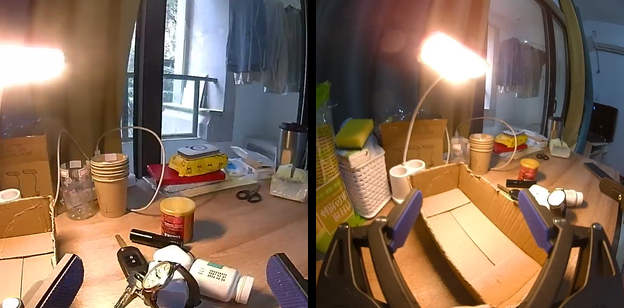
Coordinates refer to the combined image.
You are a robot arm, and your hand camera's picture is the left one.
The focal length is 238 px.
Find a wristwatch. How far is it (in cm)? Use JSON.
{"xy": [170, 289], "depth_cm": 24.6}
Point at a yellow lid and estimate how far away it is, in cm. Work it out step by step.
Position in the image: (177, 204)
Edges: (160, 206), (195, 206)
Size in the image = 195 − 160 = 35 px
Physical size ≈ 5.7 cm
Depth = focal length × physical size / size in the image = 238 × 5.7 / 35 = 38.8 cm
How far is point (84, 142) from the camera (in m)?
0.539
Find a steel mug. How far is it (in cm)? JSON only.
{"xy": [291, 145], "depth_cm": 59.5}
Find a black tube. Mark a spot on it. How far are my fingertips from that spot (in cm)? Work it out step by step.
Where the fingertips would meet: at (176, 252), depth ≈ 12.9 cm
Black tube: at (155, 238), depth ≈ 36.9 cm
Forward = object depth − fingertip depth = 36.9 − 12.9 = 24.0 cm
Right of the fingertips ≈ -3.1 cm
Down from the fingertips ≈ 4.5 cm
Total distance = √(forward² + right² + down²) = √(24.0² + (-3.1)² + 4.5²) = 24.6 cm
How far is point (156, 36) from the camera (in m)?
0.594
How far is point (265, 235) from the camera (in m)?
0.404
